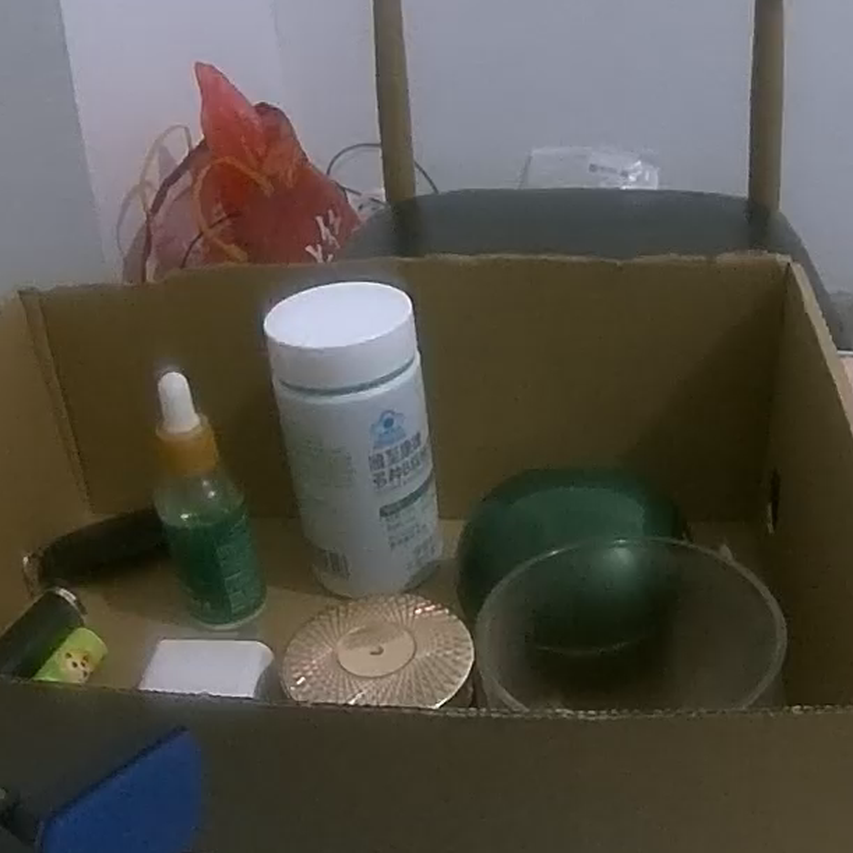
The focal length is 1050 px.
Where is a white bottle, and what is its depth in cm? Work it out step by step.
Position in the image: (360, 437)
Opposite edges: (285, 450), (428, 428)
Size in the image = √((428 − 285)² + (450 − 428)²) = 145 px
Real size ≈ 5.0 cm
Depth = focal length × real size / size in the image = 1050 × 5.0 / 145 = 36.2 cm
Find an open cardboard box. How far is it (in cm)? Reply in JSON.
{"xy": [549, 831], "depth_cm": 20.7}
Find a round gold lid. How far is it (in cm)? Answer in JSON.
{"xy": [381, 649], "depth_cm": 29.6}
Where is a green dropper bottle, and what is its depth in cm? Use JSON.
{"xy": [207, 507], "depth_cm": 34.4}
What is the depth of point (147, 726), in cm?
19.9
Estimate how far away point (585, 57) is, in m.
1.566
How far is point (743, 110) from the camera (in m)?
1.565
